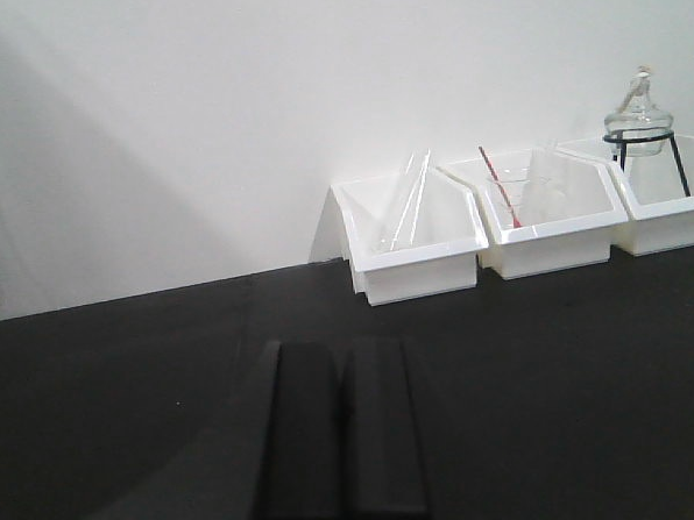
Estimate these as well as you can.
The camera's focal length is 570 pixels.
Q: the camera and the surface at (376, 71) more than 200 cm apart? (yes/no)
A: No.
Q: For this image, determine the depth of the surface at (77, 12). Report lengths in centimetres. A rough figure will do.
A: I'd say 72 cm.
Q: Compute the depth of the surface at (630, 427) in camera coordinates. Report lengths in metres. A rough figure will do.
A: 0.40 m or so.
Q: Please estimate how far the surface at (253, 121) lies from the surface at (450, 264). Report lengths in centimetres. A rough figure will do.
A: roughly 34 cm
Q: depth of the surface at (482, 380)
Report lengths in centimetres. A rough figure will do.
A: About 48 cm from the camera.
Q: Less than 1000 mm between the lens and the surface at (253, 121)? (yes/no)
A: Yes.
